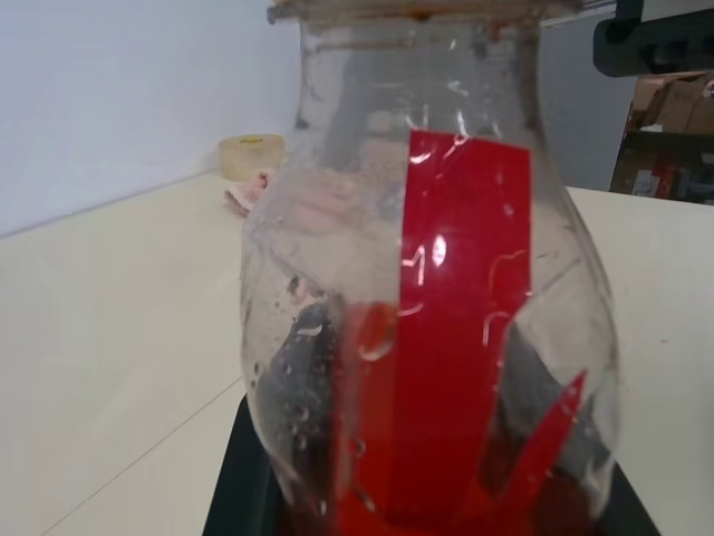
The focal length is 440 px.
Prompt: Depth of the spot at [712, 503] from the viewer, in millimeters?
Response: 193mm.

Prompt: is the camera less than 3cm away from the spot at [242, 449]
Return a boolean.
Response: false

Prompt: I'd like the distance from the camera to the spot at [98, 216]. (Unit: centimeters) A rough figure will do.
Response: Roughly 54cm.

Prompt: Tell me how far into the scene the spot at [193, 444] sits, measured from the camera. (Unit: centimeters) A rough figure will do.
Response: The spot at [193, 444] sits about 23cm away.

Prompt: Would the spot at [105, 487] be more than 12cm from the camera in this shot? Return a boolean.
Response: true

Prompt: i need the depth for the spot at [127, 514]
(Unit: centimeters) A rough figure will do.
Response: I'd estimate 20cm.

